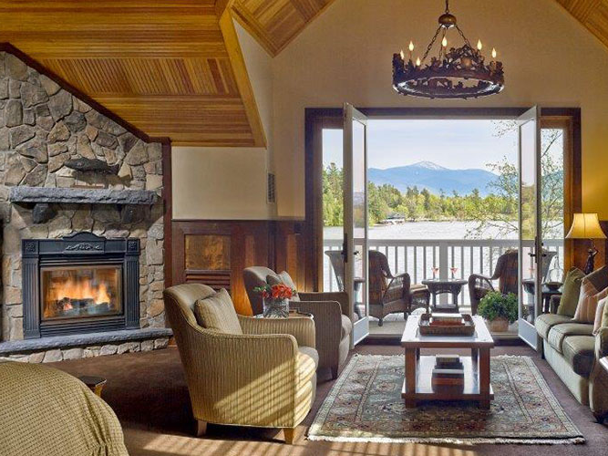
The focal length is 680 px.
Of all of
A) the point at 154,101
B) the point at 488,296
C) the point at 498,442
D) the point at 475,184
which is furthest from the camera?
the point at 475,184

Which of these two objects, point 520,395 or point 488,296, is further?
point 488,296

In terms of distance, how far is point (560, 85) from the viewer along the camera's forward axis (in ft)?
23.0

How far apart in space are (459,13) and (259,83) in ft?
7.41

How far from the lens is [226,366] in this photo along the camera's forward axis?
3.95m

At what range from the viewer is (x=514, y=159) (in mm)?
10227

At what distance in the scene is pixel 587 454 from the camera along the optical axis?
3.62 metres

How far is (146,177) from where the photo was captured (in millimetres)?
6849

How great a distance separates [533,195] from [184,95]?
3406mm

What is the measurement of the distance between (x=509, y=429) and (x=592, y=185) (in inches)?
149

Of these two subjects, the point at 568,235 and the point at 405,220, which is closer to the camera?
the point at 568,235

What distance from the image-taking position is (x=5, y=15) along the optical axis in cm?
542

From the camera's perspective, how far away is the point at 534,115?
644 cm

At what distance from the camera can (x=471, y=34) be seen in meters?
7.08

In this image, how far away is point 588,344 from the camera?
14.6ft

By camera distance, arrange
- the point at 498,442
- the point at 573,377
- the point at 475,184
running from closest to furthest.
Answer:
the point at 498,442 < the point at 573,377 < the point at 475,184

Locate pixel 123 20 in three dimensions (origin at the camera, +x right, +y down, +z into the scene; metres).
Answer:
(-1.35, -1.56, 5.20)

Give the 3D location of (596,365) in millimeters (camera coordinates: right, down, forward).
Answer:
(1830, 858, 4212)

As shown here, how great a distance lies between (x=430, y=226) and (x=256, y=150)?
4807 mm

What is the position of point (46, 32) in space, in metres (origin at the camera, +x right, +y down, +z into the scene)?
(-2.04, -1.55, 5.52)

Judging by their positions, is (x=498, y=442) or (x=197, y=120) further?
(x=197, y=120)

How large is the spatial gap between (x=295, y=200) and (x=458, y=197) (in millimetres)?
4433

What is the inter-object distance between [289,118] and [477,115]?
198 centimetres
